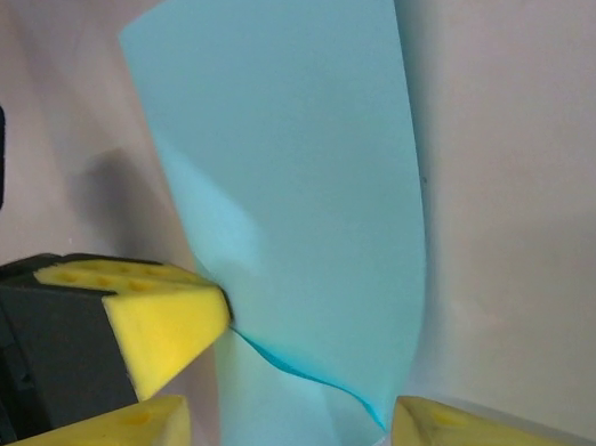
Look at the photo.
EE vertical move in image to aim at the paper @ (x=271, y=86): up
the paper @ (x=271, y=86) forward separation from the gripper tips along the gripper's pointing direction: 5cm
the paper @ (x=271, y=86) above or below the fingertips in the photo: above
